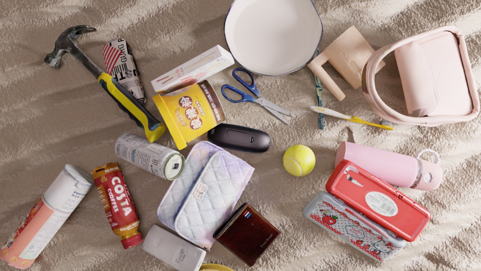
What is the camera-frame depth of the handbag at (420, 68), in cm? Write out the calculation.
Opposite edges: (361, 76), (474, 76)
Real size parallel to the image plane ≈ 21.7 cm
Size in pixels = 474 - 361 = 113 px
Focal length ≈ 340 px
Depth = focal length × real size / size in pixels = 340 × 21.7 / 113 = 65.3 cm
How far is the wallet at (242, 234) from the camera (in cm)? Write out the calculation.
Opposite edges: (228, 218), (265, 250)
Real size parallel to the image plane ≈ 9.9 cm
Size in pixels = √((265 - 228)² + (250 - 218)²) = 49 px
Depth = focal length × real size / size in pixels = 340 × 9.9 / 49 = 68.7 cm
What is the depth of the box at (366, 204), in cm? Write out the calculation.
Opposite edges: (326, 182), (416, 238)
Real size parallel to the image plane ≈ 20.9 cm
Size in pixels = √((416 - 326)² + (238 - 182)²) = 106 px
Depth = focal length × real size / size in pixels = 340 × 20.9 / 106 = 67.0 cm
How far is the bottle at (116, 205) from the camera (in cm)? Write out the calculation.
Opposite edges: (104, 165), (134, 246)
Real size parallel to the image plane ≈ 17.8 cm
Size in pixels = √((134 - 104)² + (246 - 165)²) = 86 px
Depth = focal length × real size / size in pixels = 340 × 17.8 / 86 = 70.4 cm
